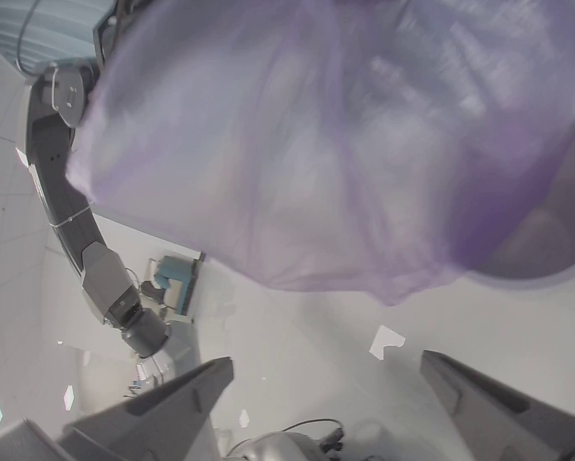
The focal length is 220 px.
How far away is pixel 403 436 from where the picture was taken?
0.902 ft

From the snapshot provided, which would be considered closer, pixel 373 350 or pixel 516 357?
pixel 516 357

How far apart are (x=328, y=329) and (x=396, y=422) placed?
0.315 metres

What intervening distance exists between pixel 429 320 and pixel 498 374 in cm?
16.8

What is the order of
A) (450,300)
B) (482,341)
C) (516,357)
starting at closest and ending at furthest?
(516,357) → (482,341) → (450,300)

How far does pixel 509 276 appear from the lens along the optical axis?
0.826ft

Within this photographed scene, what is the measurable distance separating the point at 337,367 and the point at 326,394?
0.268 ft

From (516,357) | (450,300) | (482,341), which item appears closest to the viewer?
(516,357)

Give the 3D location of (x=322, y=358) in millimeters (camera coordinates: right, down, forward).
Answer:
(90, 362, 552)

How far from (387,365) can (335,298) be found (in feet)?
0.841

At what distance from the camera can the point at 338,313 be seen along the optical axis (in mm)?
580

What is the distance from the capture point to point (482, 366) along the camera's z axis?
0.230m

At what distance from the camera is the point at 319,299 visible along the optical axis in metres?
0.679

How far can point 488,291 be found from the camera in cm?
27.7

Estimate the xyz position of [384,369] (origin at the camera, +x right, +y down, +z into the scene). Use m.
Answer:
(0.203, 0.302, 0.387)

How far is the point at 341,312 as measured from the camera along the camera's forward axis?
57.2 cm

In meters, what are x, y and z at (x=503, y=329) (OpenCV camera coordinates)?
(0.352, 0.160, 0.228)

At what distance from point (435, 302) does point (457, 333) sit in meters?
0.078

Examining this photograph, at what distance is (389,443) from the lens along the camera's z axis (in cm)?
28.9

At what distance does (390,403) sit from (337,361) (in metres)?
0.189

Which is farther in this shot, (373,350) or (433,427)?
(373,350)

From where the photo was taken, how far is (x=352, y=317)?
0.530 m

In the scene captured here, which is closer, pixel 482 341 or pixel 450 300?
pixel 482 341
